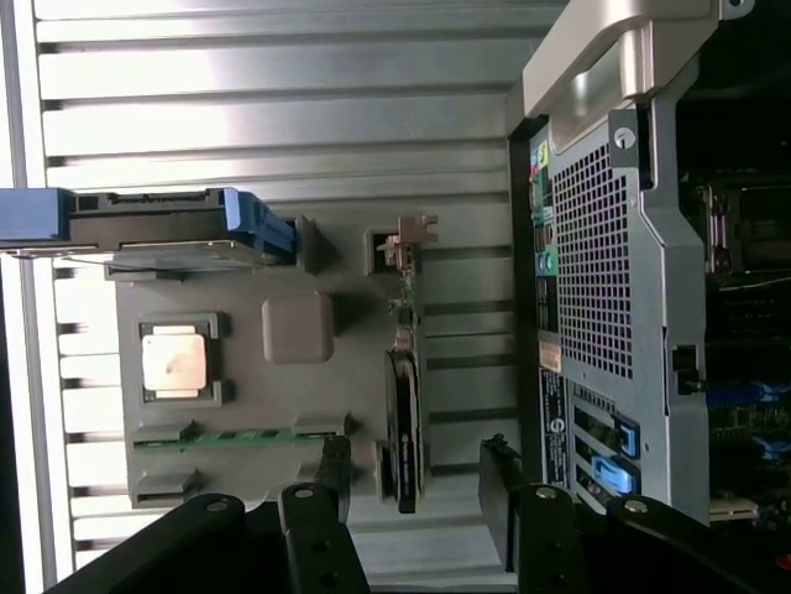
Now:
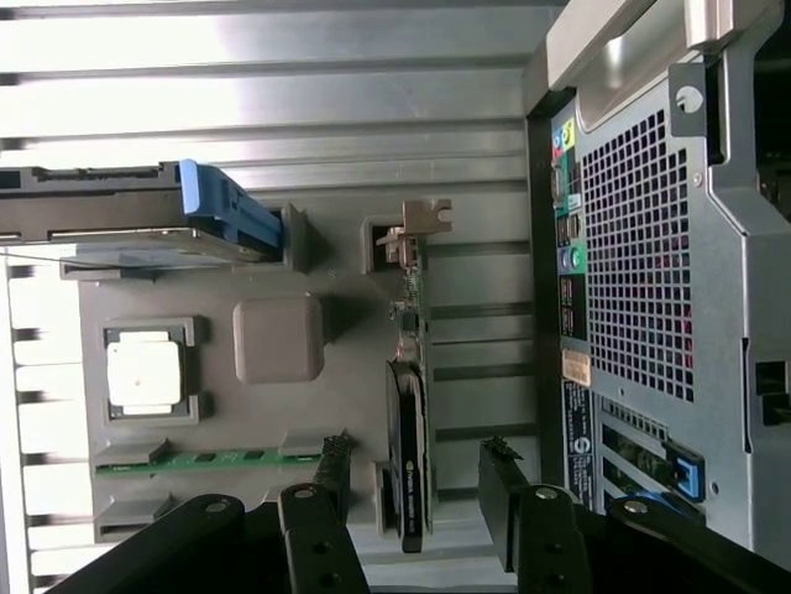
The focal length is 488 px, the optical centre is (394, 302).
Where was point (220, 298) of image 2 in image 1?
[240, 297]
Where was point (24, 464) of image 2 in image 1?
[67, 442]
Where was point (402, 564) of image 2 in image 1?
[399, 532]
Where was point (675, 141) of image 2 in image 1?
[616, 170]
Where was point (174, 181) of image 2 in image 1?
[218, 203]
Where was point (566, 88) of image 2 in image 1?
[540, 116]
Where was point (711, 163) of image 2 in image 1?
[642, 189]
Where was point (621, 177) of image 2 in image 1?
[582, 194]
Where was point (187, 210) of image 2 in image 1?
[230, 227]
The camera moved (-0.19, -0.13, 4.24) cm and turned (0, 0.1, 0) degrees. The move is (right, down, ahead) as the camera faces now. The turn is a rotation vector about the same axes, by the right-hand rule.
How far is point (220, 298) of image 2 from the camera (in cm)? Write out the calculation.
Same point in image 1: (240, 297)
Lens distortion: small
With the camera's turn undone = (240, 297) rotated by (0, -0.1, 0) degrees = (239, 297)
Disparity in x = 239 - 220 = 19 px
Pixels from centre = 239 - 394 = -155 px
Depth = (focal length · move right - pixels from centre · move ahead) / disparity = (488 · (-0.19) - (-155) · 4.24) / 19 = (-92.72 - (-657.2)) / 19 = 564.48 / 19 = 29.7 cm
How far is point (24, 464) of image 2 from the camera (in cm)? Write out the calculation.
Same point in image 1: (67, 442)
Lens distortion: small
With the camera's turn undone = (67, 442) rotated by (0, -0.1, 0) degrees = (66, 442)
Disparity in x = 66 - 24 = 42 px
Pixels from centre = 66 - 394 = -328 px
Depth = (focal length · move right - pixels from centre · move ahead) / disparity = (488 · (-0.19) - (-328) · 4.24) / 42 = (-92.72 - (-1390.72)) / 42 = 1298 / 42 = 30.9 cm
